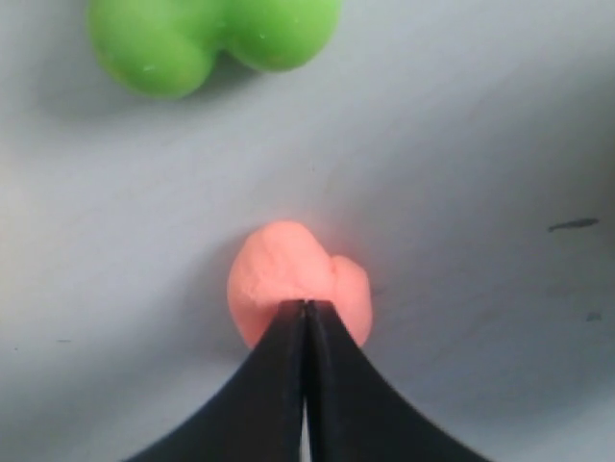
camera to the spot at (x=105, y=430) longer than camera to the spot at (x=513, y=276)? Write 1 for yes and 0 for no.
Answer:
1
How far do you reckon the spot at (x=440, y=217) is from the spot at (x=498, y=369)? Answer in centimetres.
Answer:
5.6
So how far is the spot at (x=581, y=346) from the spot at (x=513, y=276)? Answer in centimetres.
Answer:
3.4
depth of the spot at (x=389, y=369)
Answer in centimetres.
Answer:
15.5
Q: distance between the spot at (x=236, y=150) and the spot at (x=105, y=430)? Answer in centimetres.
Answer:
11.1
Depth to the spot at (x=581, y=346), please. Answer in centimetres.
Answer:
15.0
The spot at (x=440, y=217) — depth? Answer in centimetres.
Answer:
13.9
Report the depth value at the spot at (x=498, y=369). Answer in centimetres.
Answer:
15.4
